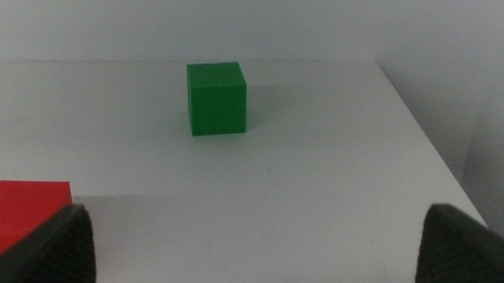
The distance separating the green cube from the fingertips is 0.344 meters.
